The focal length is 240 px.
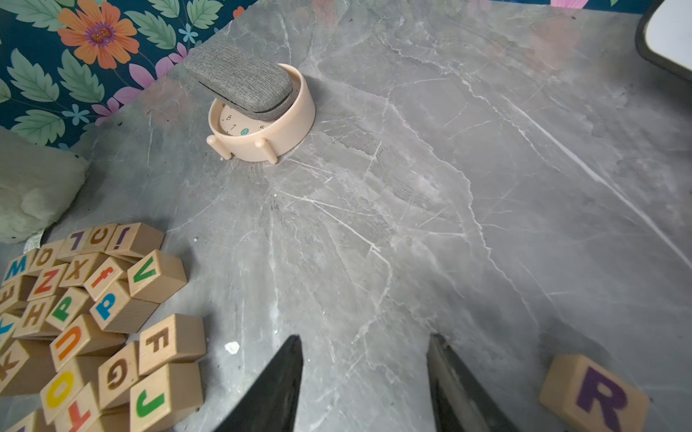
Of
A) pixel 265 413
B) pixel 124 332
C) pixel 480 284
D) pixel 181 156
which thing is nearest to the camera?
pixel 265 413

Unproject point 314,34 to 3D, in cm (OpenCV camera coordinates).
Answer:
(-7.2, -27.9, 41.0)

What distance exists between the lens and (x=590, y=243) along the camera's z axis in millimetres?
178

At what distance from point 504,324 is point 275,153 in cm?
26.4

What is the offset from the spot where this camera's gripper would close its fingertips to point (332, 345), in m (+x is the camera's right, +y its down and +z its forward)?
(-0.019, 0.045, 0.088)

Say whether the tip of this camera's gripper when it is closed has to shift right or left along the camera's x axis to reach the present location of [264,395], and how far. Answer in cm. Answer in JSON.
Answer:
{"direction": "left", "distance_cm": 2.8}

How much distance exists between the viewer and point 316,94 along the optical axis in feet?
1.083

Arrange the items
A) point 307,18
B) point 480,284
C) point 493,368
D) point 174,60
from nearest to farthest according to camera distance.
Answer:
point 493,368, point 480,284, point 307,18, point 174,60

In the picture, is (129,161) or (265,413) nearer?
(265,413)

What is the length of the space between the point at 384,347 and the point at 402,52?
0.339 metres

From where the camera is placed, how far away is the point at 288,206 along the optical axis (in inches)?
9.93

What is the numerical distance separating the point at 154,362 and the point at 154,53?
557 millimetres

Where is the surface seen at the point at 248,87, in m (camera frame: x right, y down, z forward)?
(-0.113, -0.119, 0.252)

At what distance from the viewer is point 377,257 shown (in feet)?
0.680

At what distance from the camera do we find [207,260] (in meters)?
0.243

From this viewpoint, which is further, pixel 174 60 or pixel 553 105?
pixel 174 60

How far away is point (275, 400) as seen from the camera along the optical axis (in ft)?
0.253

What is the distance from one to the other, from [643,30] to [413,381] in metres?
0.295

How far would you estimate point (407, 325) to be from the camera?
178mm

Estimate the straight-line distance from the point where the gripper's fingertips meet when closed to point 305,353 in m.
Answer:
0.110

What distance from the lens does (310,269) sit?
215mm

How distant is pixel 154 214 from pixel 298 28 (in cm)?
36.8

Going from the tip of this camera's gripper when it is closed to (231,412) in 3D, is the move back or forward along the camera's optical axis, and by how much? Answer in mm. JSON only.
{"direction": "back", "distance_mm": 31}

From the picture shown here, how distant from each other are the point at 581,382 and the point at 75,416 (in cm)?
31.9

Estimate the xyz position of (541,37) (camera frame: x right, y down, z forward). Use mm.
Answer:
(222, -195, 293)

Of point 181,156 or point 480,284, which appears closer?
point 480,284

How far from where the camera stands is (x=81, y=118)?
44.3 centimetres
